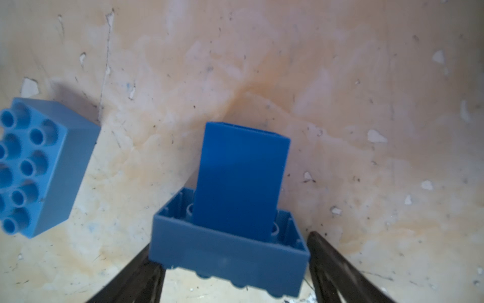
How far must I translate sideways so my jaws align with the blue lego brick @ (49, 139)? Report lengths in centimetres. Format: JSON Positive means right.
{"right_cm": -8.8}
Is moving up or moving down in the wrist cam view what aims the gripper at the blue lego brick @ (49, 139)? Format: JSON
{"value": "up"}
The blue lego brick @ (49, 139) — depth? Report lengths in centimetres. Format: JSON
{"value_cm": 7.9}
